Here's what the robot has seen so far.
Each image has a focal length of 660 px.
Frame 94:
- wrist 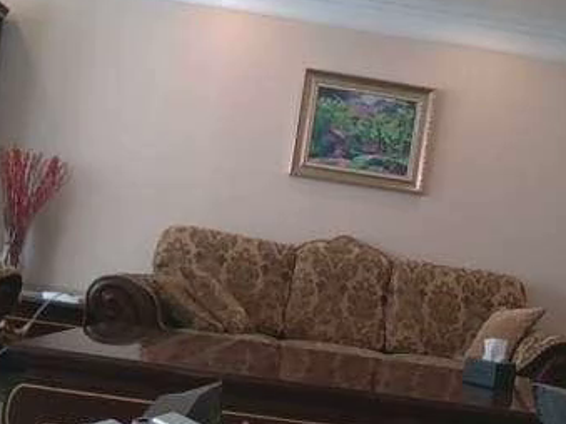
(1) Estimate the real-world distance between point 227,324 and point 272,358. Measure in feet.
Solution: 3.4 ft
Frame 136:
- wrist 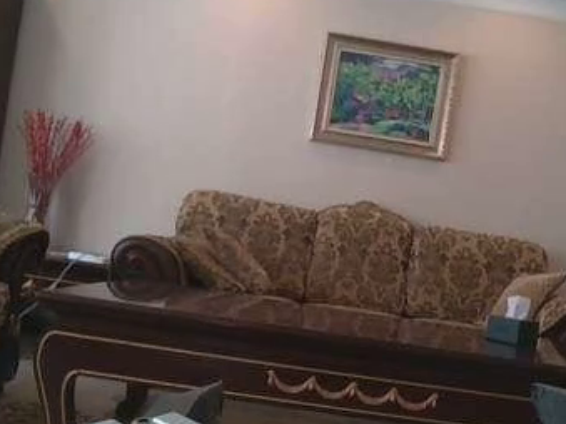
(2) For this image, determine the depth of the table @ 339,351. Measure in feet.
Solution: 5.5 ft
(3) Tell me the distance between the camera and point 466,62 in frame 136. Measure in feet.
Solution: 12.6 ft
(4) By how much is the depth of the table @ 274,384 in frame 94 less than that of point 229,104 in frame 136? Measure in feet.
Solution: 7.4 ft
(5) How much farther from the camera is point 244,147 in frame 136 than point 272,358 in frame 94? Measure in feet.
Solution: 6.1 ft
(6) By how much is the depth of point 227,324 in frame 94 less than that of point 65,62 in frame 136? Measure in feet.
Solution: 3.1 ft
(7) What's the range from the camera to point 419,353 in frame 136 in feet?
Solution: 5.4 ft
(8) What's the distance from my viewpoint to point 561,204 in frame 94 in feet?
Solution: 12.4 ft
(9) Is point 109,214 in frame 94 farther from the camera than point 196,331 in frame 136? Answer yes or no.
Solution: Yes
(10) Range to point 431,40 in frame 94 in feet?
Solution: 12.9 ft
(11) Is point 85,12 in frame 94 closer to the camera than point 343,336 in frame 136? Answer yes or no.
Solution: No
